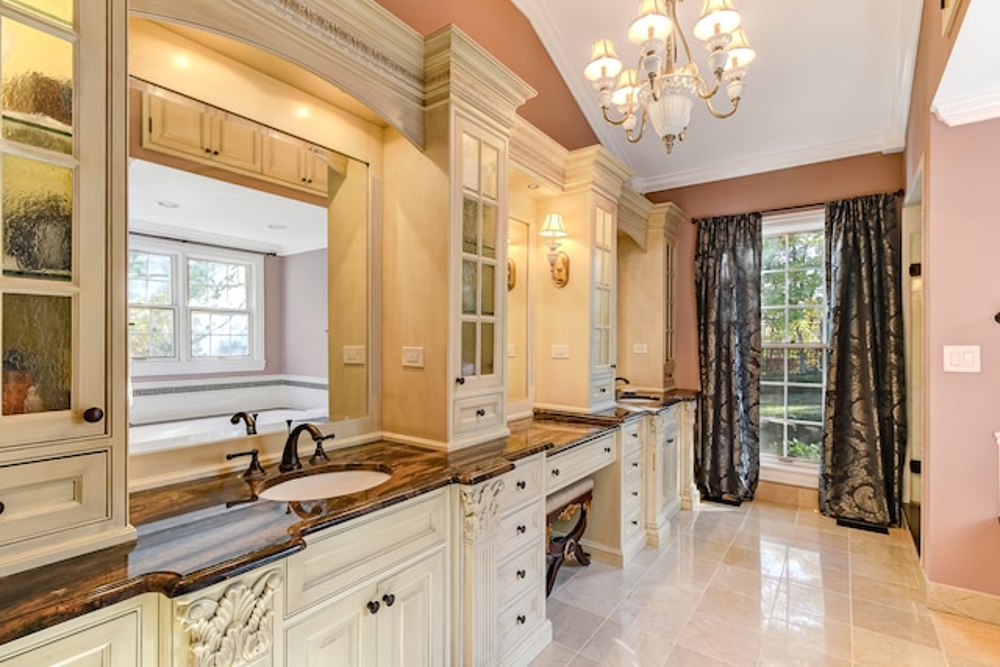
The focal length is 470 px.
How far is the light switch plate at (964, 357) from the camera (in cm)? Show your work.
Edges: (942, 359), (981, 359)
Real span ≈ 18.9 cm
Span in the image = 981 − 942 = 39 px
Distance = focal length × real span / span in the image = 470 × 18.9 / 39 = 227.8 cm
